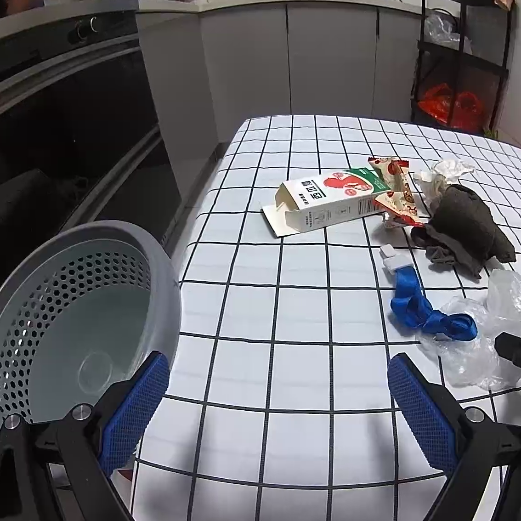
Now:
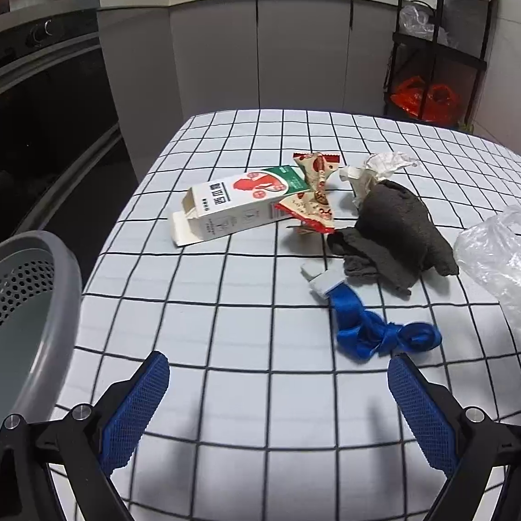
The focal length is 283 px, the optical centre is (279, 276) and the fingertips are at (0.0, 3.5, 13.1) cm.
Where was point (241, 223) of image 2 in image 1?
[334, 217]
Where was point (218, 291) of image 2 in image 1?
[327, 277]
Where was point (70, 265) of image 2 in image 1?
[160, 252]
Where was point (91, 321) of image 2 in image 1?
[197, 307]
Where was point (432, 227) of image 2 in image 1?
[494, 224]
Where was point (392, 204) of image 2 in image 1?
[464, 204]
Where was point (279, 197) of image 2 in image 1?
[369, 195]
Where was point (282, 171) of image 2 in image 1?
[362, 173]
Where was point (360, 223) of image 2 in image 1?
[435, 220]
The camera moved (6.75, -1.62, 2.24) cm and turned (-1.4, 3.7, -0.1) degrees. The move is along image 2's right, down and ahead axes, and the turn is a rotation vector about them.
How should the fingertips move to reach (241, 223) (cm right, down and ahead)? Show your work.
In image 1: (334, 217)
Lens distortion: small
Corrected for the turn = (334, 217) rotated by (1.4, -3.7, 0.1) degrees = (316, 210)
Shift in x = 316 - 241 = 75 px
Pixels from centre = 316 - 279 = 37 px
Depth = (focal length × move right - pixels from centre × move ahead) / shift = (283 × 6.75 - 37 × 2.24) / 75 = (1910.25 - 82.88) / 75 = 1827.37 / 75 = 24.4 cm
Right of the camera = (x - centre x) × depth / focal length = (241 - 279) × 24.4 / 283 = -3.3 cm
Down from the camera = (y - centre y) × depth / focal length = (223 - 276) × 24.4 / 283 = -4.6 cm
From the fingertips = (right, down, depth) - fingertips = (-3.3, -4.6, 24.4) - (0.0, 3.5, 13.1) = (-3.3, -8.1, 11.3) cm
Between the fingers? no
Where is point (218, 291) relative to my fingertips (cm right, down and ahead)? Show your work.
In image 1: (327, 277)
Lens distortion: small
Corrected for the turn = (327, 277) rotated by (1.4, -3.7, 0.1) degrees = (308, 270)
Shift in x = 308 - 218 = 90 px
Pixels from centre = 308 - 279 = 29 px
Depth = (focal length × move right - pixels from centre × move ahead) / shift = (283 × 6.75 - 29 × 2.24) / 90 = (1910.25 - 64.96) / 90 = 1845.29 / 90 = 20.5 cm
Right of the camera = (x - centre x) × depth / focal length = (218 - 279) × 20.5 / 283 = -4.4 cm
Down from the camera = (y - centre y) × depth / focal length = (291 - 276) × 20.5 / 283 = 1.1 cm
From the fingertips = (right, down, depth) - fingertips = (-4.4, 1.1, 20.5) - (0.0, 3.5, 13.1) = (-4.4, -2.4, 7.4) cm
Between the fingers? no
